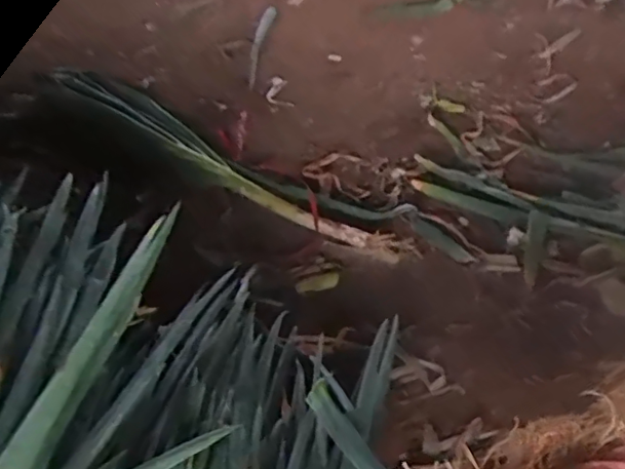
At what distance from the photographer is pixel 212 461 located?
514mm

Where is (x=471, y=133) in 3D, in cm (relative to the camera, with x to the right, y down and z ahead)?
(29.6, -18.7, 111.8)

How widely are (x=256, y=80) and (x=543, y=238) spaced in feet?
2.217

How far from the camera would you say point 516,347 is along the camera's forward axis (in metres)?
0.768

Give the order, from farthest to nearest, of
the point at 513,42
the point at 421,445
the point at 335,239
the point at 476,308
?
the point at 513,42 → the point at 335,239 → the point at 476,308 → the point at 421,445

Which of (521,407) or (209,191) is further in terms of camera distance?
(209,191)

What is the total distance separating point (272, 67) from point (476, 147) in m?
0.483

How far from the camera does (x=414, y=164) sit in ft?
3.365

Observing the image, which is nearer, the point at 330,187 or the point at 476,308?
the point at 476,308

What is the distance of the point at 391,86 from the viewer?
1.265 m

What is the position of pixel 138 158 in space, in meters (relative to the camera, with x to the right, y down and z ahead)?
(-0.304, -0.132, 1.053)

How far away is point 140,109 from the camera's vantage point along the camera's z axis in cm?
114.9

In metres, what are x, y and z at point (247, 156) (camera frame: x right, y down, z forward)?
(-0.113, -0.136, 1.055)

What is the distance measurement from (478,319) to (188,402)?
16.26 inches

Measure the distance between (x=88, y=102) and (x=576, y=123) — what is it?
36.97 inches

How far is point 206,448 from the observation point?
0.514 m

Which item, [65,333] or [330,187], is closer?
[65,333]

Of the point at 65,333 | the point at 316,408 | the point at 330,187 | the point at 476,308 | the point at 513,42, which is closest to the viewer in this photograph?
the point at 65,333

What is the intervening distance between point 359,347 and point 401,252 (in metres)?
0.167

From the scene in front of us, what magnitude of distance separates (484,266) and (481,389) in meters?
0.187

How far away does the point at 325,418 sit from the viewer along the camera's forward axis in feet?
1.919

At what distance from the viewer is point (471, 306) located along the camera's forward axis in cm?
81.0

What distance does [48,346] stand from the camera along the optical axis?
1.626 feet
